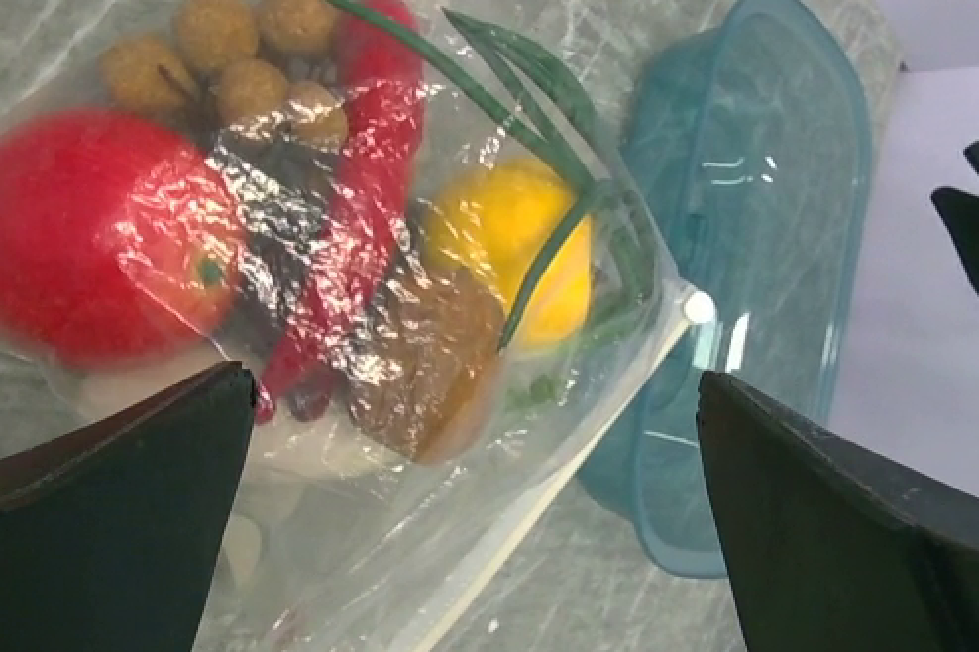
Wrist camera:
Would you say the red chili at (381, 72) is less than 10 in from the gripper's fingertips? Write 1 for yes and 0 for no.
Answer: 1
Suppose you drive the end effector forward by 1 in. Would you still come up short of the fruit at (92, 238)? Write 1 for yes and 0 for no.
Answer: 1
In which lateral direction, left or right, does the fruit at (92, 238) sit relative to the gripper?
Answer: left
